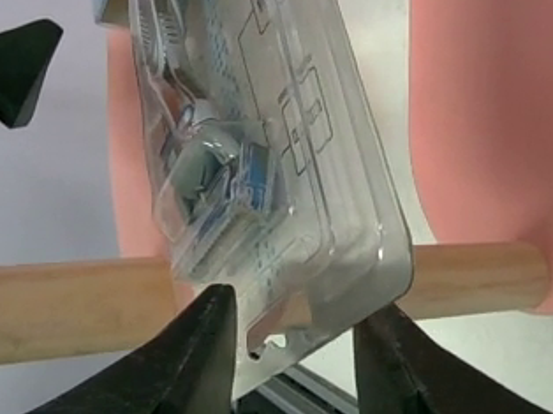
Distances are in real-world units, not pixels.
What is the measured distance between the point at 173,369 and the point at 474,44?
27.6cm

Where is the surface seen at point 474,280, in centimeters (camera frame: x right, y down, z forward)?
(7.8, 2.9, 27.2)

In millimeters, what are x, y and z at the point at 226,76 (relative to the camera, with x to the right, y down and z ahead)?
(-11, -29, 154)

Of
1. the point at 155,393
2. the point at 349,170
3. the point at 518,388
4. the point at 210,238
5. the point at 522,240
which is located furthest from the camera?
the point at 518,388

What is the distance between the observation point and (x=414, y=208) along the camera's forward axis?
1.378ft

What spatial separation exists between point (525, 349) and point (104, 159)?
58.1 cm

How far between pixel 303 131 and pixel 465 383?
5.6cm

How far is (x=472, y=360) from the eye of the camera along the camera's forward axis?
1.228ft

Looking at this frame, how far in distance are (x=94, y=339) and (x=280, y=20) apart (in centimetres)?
12.2

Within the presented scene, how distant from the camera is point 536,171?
29.4cm

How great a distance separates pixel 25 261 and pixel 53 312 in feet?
2.018

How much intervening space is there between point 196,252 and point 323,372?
0.394m

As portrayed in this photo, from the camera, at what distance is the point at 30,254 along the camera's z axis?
0.782m

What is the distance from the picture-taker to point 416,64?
372 millimetres

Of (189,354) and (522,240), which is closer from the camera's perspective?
(189,354)

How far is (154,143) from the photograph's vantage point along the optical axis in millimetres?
174

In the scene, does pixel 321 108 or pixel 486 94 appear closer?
pixel 321 108

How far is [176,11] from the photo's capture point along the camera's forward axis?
0.560 feet

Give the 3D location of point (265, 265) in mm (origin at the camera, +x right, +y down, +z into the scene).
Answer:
(-2, 12, 139)

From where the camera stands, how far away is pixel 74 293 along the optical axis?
0.683 ft

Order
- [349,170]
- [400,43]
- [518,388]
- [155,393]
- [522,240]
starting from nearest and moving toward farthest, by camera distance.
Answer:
[155,393] < [349,170] < [522,240] < [518,388] < [400,43]

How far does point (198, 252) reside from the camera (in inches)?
6.30

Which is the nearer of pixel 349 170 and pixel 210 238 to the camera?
pixel 349 170
